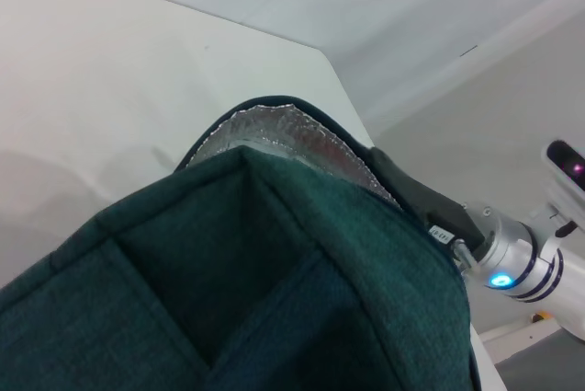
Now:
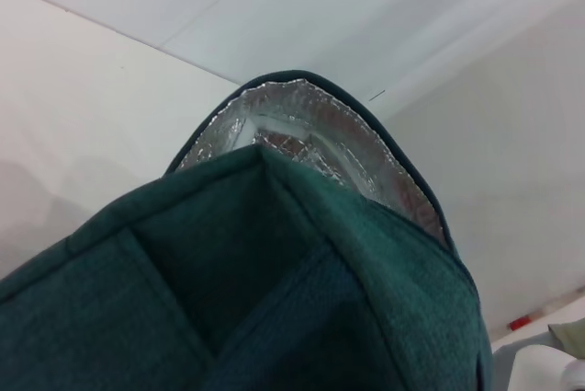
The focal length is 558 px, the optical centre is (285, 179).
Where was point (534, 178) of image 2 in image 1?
out of view
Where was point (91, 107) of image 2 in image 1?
[177, 89]
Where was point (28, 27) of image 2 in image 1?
[124, 19]
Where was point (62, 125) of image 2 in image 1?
[152, 109]
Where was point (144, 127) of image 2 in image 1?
[224, 103]
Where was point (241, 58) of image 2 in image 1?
[321, 26]
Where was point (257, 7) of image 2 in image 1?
out of view
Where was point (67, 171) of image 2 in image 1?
[155, 150]
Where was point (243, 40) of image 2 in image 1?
[322, 10]
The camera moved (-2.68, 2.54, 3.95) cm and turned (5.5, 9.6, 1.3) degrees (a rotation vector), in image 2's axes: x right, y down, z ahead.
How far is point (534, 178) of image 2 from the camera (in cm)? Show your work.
Same point in image 1: out of view, so can't triangulate
Depth ≈ 147.8 cm
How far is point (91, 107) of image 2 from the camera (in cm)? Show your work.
Same point in image 1: (177, 89)
Lens distortion: small
Without the rotation = (177, 89) rotated by (-5.5, -9.6, -1.3) degrees = (76, 144)
Parallax in y = 144 - 107 = 37 px
Pixels from centre = 144 - 179 = -35 px
Depth = (focal length · move down - pixels from centre · move ahead) / parallax = (558 · 2.54 - (-35) · 3.95) / 37 = (1417.32 - (-138.25)) / 37 = 1555.57 / 37 = 42.0 cm
